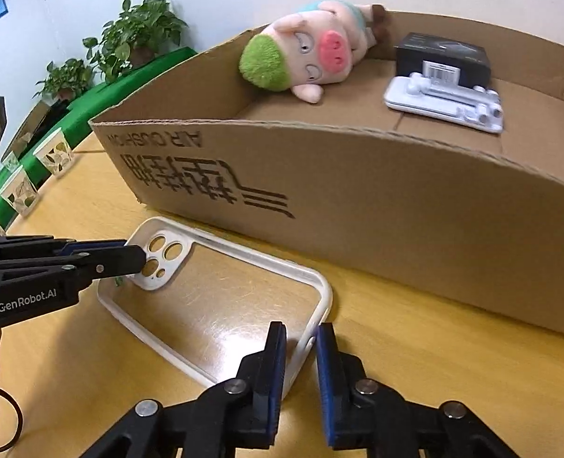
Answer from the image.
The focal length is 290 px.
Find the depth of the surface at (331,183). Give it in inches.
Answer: 3.8
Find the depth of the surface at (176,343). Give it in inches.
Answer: 5.5
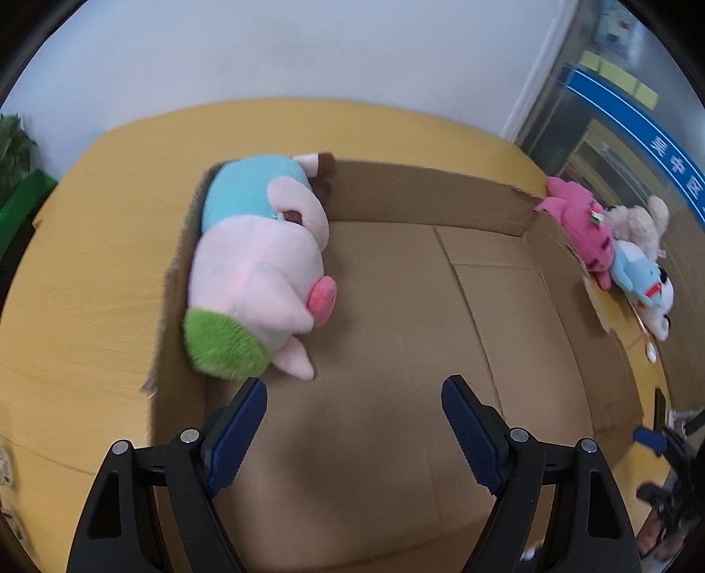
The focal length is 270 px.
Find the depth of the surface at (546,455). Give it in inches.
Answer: 2.3
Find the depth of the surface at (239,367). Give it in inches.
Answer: 5.9
